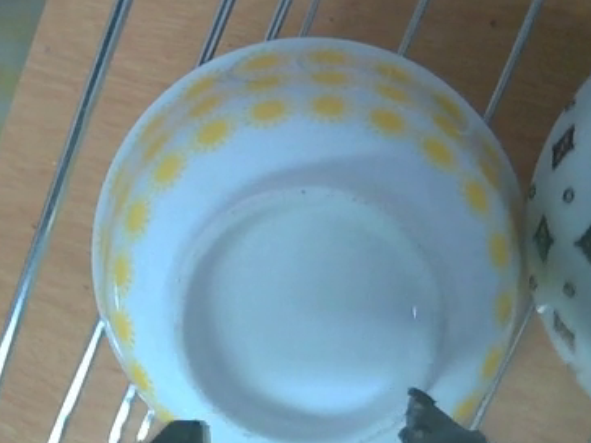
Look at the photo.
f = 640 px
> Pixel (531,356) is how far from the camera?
About 19.4 centimetres
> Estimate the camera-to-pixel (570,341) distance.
About 14.8 centimetres
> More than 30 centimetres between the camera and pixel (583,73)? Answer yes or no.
No
